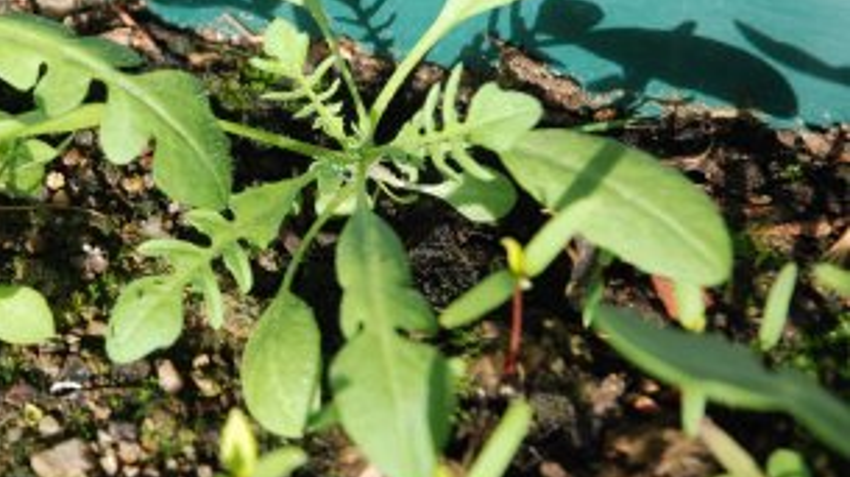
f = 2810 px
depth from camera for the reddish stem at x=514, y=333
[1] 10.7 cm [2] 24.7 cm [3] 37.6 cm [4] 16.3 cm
3
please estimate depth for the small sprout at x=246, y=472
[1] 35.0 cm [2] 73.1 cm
1
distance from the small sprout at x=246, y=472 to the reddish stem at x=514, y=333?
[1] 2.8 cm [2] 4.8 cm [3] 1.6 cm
2
